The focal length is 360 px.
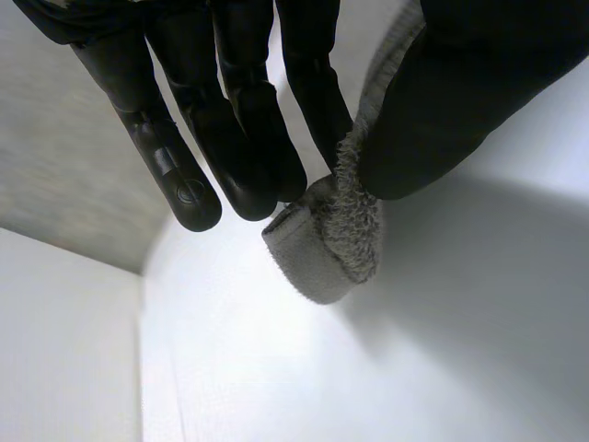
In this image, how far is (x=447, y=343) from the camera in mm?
157

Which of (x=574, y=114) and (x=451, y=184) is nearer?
(x=574, y=114)

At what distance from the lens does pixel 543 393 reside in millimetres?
124

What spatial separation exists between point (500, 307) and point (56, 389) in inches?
17.73

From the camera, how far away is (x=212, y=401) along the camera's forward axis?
0.28m

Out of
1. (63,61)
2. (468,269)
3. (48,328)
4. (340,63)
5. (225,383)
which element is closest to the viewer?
(468,269)

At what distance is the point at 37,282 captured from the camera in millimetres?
522

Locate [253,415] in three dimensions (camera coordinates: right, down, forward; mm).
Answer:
(-28, 127, 237)

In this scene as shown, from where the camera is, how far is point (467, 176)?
18.6 centimetres

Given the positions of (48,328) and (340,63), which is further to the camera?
(48,328)

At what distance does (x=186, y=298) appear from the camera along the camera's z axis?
0.43 meters

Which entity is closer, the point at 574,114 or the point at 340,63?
the point at 574,114

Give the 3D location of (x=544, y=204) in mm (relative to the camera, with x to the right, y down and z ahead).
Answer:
(104, -8, 150)

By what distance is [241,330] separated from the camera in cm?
29.5

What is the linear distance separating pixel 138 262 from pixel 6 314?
0.27 metres

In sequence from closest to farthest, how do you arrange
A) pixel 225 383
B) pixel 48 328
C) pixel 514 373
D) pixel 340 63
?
pixel 514 373 → pixel 225 383 → pixel 340 63 → pixel 48 328

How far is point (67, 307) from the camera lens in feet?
1.68

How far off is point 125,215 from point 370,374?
60.8cm

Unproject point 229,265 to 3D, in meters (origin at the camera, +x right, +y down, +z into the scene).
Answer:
(-0.067, 0.042, 0.366)

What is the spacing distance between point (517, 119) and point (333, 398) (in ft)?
0.56

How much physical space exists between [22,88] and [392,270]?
63.1 cm

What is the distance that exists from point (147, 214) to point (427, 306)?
61.7cm

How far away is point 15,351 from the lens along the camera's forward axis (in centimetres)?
40.9
